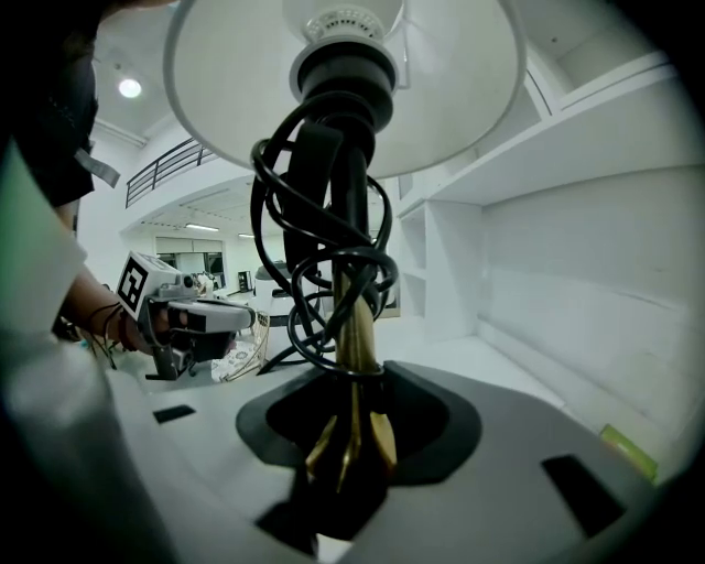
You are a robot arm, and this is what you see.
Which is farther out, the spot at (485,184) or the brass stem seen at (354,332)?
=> Comparing the spot at (485,184) with the brass stem seen at (354,332), the object at greater depth is the spot at (485,184).
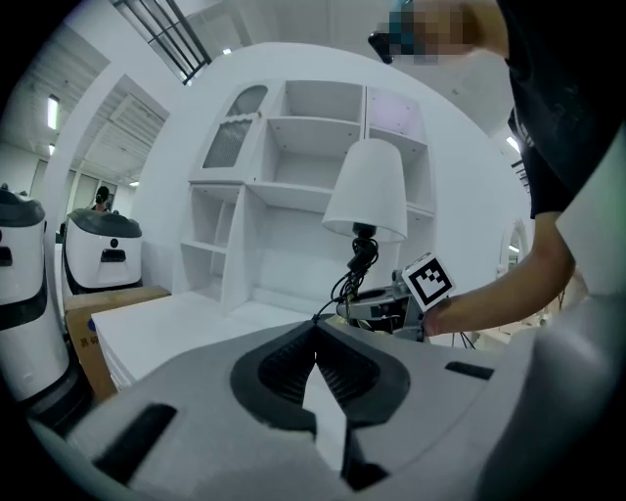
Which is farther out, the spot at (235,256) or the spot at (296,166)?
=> Comparing the spot at (235,256) with the spot at (296,166), the object at greater depth is the spot at (296,166).
